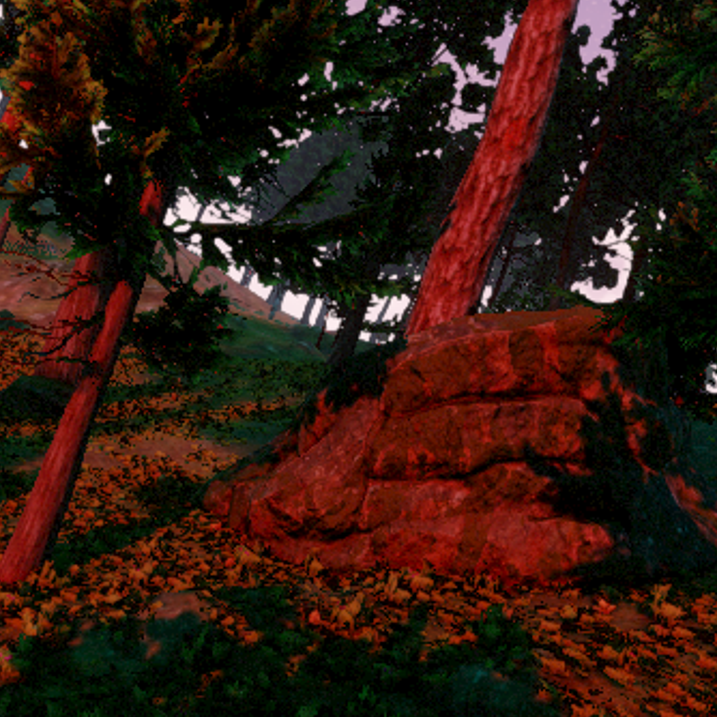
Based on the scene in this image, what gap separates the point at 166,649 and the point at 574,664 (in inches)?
208

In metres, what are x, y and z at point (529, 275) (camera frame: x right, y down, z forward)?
(17.04, -8.08, 69.29)

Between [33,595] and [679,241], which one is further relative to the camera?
[679,241]

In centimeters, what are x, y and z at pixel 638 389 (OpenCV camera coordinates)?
(552, 65, 1360)

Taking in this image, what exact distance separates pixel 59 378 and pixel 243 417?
6.78m

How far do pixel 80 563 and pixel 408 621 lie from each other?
635 centimetres

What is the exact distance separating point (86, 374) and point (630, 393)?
1011cm

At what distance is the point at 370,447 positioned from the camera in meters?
13.4

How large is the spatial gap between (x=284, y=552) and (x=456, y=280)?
722 cm

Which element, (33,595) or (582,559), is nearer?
(33,595)

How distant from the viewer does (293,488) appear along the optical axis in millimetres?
13787

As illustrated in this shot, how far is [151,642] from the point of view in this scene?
30.3 ft

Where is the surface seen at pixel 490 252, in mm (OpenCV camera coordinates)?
(3108, -2464, 16356)

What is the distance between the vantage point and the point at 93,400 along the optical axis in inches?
473

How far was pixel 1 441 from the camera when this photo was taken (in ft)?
62.6

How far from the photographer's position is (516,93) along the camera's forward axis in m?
16.4

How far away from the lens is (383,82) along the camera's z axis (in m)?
13.8

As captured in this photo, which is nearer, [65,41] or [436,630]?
[65,41]

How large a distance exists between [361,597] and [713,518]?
24.7 ft

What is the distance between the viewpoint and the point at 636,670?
8242mm

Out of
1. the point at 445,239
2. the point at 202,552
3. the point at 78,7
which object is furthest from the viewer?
the point at 445,239

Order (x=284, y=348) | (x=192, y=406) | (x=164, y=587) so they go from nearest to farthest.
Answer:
(x=164, y=587)
(x=192, y=406)
(x=284, y=348)

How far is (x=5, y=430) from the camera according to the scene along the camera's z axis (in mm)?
19615
